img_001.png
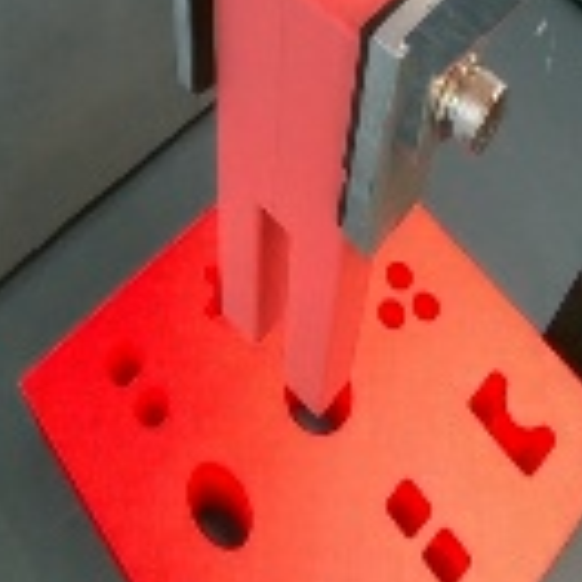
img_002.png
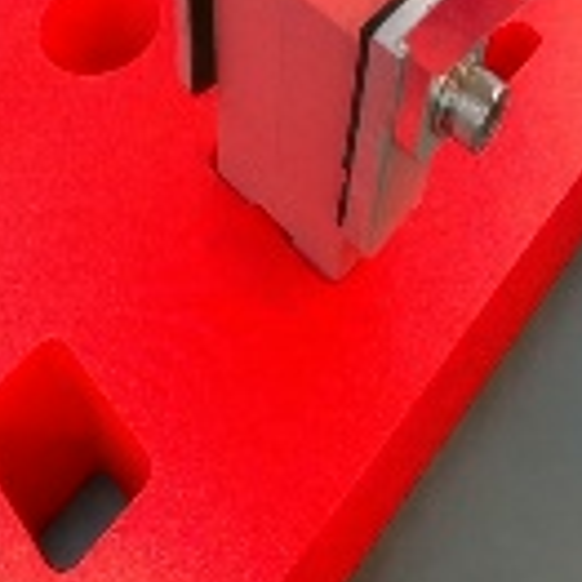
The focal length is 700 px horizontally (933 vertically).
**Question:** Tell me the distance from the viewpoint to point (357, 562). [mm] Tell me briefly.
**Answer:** Around 172 mm.

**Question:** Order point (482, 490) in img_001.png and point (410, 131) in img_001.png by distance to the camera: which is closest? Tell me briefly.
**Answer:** Point (410, 131) in img_001.png, I think.

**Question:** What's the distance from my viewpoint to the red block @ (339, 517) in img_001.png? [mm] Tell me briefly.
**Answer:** Somewhere near 344 mm.

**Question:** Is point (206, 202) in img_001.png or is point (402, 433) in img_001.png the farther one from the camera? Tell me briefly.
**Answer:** point (206, 202) in img_001.png

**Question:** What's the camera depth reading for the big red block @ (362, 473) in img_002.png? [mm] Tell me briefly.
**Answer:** Somewhere near 137 mm.

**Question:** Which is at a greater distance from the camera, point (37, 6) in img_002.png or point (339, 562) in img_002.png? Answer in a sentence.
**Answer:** The farther one is point (37, 6) in img_002.png.

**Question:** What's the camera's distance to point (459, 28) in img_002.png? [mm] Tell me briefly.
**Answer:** Roughly 106 mm.

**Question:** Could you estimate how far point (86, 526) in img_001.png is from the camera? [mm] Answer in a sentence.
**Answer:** Point (86, 526) in img_001.png sits about 381 mm away.

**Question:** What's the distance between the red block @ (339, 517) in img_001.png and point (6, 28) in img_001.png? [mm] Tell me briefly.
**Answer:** approx 293 mm

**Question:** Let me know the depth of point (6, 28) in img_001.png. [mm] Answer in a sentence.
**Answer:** That's 414 mm.

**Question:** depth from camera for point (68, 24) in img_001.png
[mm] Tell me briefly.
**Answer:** Roughly 436 mm from the viewpoint.

